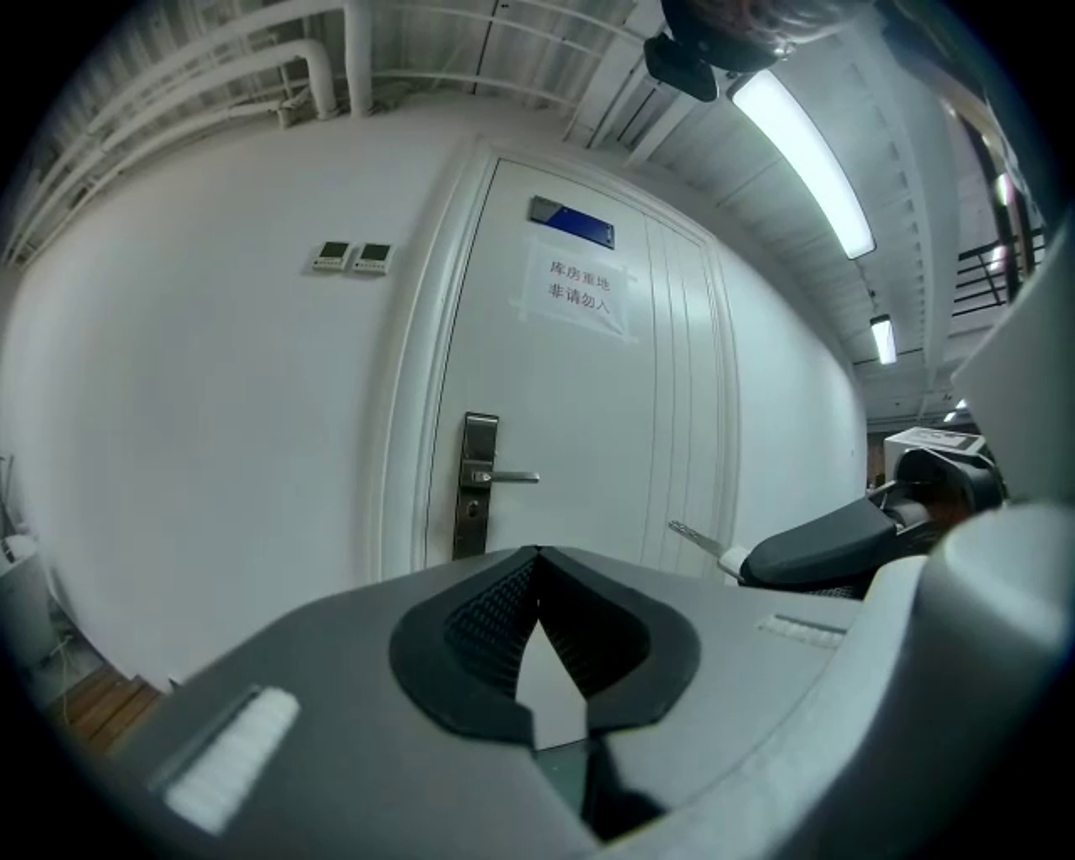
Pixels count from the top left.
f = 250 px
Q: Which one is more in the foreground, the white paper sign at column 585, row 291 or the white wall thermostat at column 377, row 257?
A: The white wall thermostat
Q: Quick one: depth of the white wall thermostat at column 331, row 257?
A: ~42.9 centimeters
